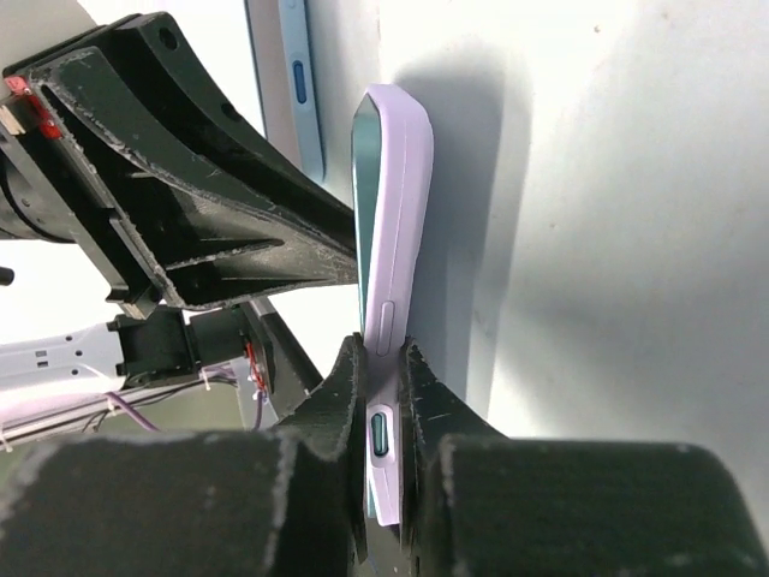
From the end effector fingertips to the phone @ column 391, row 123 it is 6.7 centimetres.
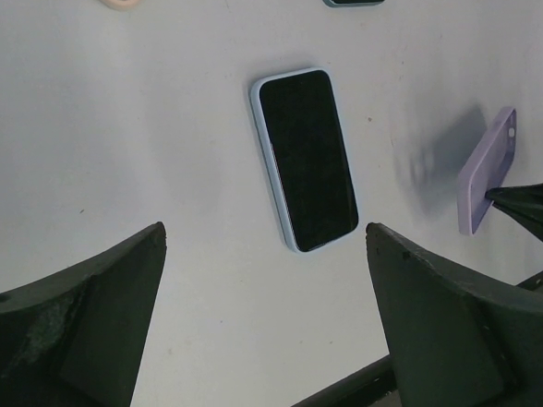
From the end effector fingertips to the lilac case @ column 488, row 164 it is 31.8 centimetres.
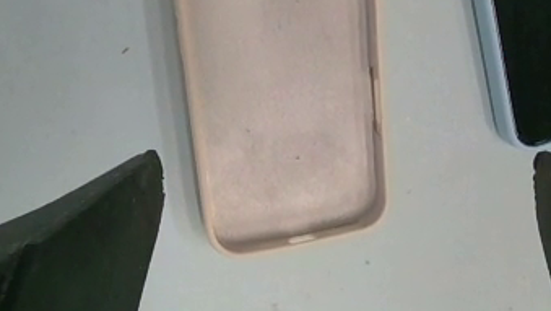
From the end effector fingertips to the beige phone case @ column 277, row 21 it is 11.0 centimetres.
